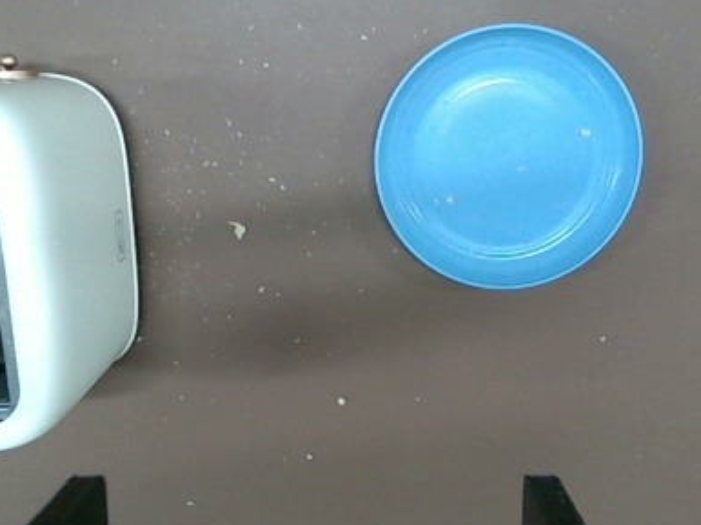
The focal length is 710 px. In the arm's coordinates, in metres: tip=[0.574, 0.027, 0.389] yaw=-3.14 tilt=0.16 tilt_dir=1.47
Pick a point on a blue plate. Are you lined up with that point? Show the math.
Blue plate: at (509, 155)
Spot straight below the gripper: (356, 178)
Error right in the image ~ 0.117 m
Error up in the image ~ 0.018 m
Image right, in the arm's axes = (cos(yaw), sin(yaw)) = (cos(-3.14), sin(-3.14)) = (-1.000, -0.002)
Image up, in the arm's axes = (-sin(yaw), cos(yaw)) = (0.002, -1.000)
Move = error right * image right + error up * image up = 0.117 * (-1.000, -0.002) + 0.018 * (0.002, -1.000) = (-0.117, -0.018) m
Goal = tip + move = (0.574, 0.027) + (-0.117, -0.018) = (0.457, 0.009) m
Length of the move = sqrt((-0.117)**2 + (-0.018)**2) = 0.118 m
Lined up (within 0.02 m)? 0.118 >= 0.02, so no
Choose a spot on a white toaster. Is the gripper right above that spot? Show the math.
White toaster: at (49, 235)
Spot straight below the gripper: (356, 178)
Error right in the image ~ -0.174 m
Error up in the image ~ -0.002 m
Image right, in the arm's axes = (cos(yaw), sin(yaw)) = (cos(-3.14), sin(-3.14)) = (-1.000, -0.002)
Image up, in the arm's axes = (-sin(yaw), cos(yaw)) = (0.002, -1.000)
Move = error right * image right + error up * image up = -0.174 * (-1.000, -0.002) + (-0.002) * (0.002, -1.000) = (0.174, 0.002) m
Goal = tip + move = (0.574, 0.027) + (0.174, 0.002) = (0.748, 0.029) m
Length of the move = sqrt(0.174**2 + 0.002**2) = 0.174 m
Lined up (within 0.02 m)? 0.174 >= 0.02, so no
